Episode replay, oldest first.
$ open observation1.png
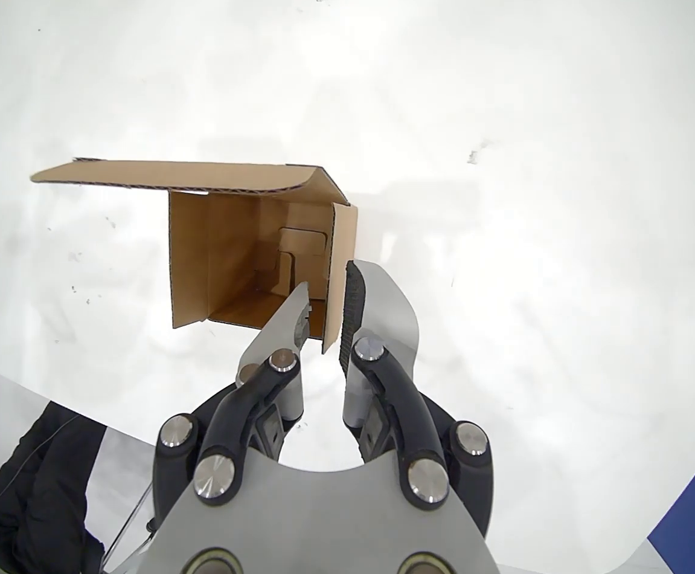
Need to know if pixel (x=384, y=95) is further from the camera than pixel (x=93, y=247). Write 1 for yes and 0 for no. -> 0
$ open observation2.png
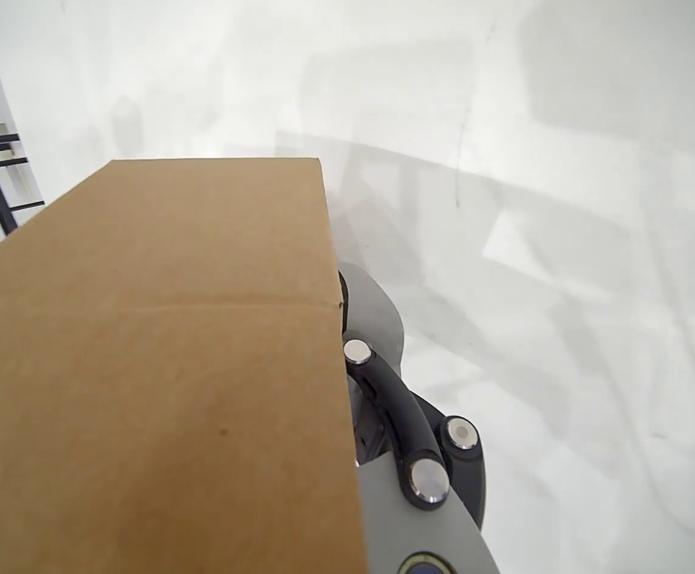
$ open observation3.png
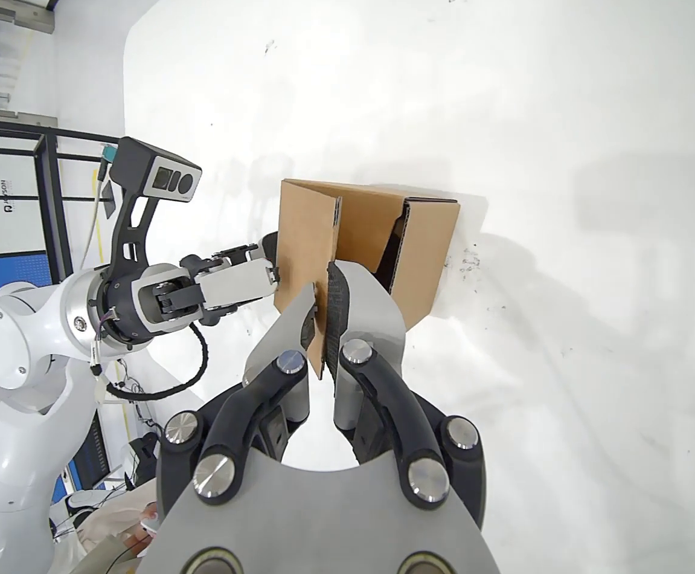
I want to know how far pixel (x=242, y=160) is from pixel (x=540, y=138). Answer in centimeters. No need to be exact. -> 27
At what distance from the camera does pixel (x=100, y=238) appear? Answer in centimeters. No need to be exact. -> 199
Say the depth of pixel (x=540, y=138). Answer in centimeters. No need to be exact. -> 16
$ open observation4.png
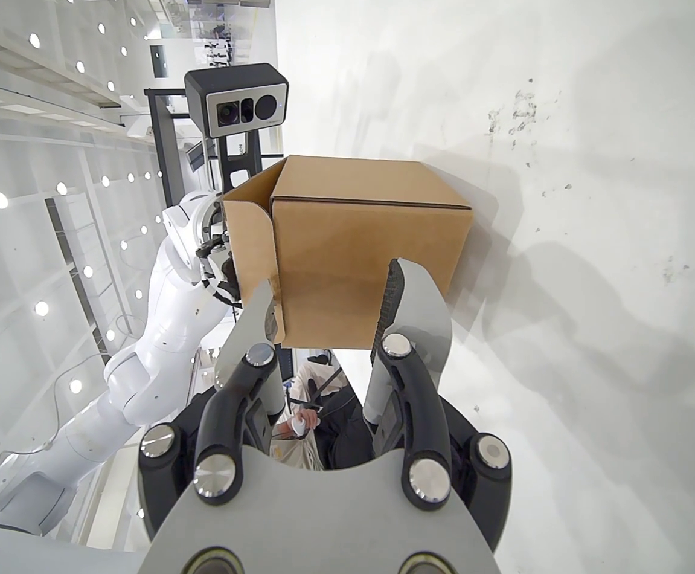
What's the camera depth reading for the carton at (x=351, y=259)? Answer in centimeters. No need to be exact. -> 12
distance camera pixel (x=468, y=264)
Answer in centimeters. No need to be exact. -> 15
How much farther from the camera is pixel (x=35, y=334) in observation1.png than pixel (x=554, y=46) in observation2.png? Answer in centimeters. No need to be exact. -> 21
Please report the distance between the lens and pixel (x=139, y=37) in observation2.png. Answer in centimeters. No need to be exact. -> 17
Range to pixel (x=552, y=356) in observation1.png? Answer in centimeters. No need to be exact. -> 24
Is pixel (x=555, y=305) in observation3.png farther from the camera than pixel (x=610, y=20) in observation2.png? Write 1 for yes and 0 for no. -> 1
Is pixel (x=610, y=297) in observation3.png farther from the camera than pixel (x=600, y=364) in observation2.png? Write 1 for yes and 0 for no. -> 1
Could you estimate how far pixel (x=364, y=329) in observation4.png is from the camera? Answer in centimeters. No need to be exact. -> 15
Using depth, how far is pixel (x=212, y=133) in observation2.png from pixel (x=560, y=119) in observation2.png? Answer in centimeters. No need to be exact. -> 18
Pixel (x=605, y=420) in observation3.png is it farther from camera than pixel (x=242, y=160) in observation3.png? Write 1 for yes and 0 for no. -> 0
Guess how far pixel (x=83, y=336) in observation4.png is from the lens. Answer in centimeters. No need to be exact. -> 403
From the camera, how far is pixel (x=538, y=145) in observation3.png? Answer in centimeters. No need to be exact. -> 16
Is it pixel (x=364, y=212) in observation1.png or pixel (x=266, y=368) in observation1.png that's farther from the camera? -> pixel (x=364, y=212) in observation1.png
